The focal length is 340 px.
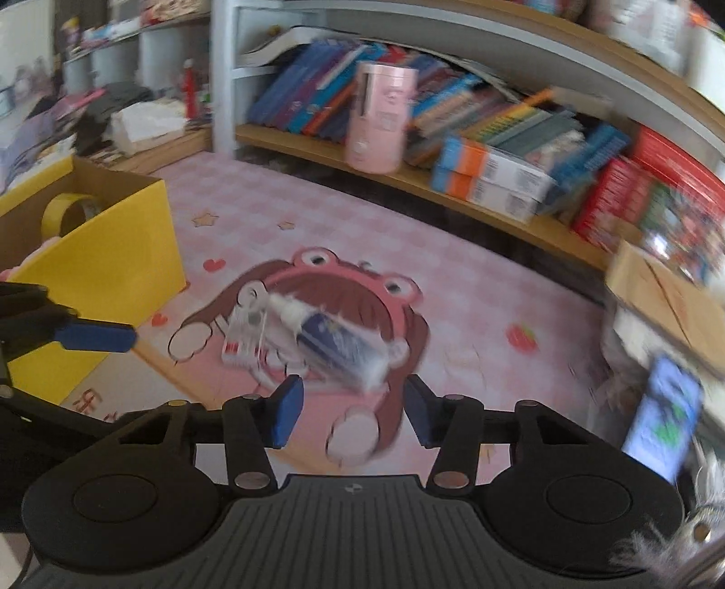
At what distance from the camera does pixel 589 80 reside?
1.220ft

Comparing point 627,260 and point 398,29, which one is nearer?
point 627,260

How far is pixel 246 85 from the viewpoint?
534 millimetres

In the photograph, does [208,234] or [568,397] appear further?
[208,234]

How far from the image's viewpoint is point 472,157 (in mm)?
393

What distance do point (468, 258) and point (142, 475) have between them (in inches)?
16.31

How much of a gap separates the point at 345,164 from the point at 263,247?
0.21 metres

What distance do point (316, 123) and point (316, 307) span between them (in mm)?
395

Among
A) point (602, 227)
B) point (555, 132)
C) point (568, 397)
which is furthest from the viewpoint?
point (602, 227)

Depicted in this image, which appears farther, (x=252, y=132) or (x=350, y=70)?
(x=252, y=132)

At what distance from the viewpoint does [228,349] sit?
26.3 cm

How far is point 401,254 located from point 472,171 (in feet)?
0.51

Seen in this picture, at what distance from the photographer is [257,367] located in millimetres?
263

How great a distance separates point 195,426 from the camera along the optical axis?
81mm

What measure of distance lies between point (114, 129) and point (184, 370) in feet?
1.59

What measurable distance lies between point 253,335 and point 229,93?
1.598 ft

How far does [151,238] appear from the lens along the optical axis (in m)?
0.25

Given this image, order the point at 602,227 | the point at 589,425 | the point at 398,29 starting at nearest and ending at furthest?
1. the point at 589,425
2. the point at 602,227
3. the point at 398,29

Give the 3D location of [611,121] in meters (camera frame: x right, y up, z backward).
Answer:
(0.404, 0.283, -0.352)

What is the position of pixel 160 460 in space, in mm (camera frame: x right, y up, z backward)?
(-39, -32, -55)

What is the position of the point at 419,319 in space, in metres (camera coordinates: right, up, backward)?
(0.065, -0.016, -0.323)

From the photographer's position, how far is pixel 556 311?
14.01 inches

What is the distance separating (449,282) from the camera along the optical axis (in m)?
0.37
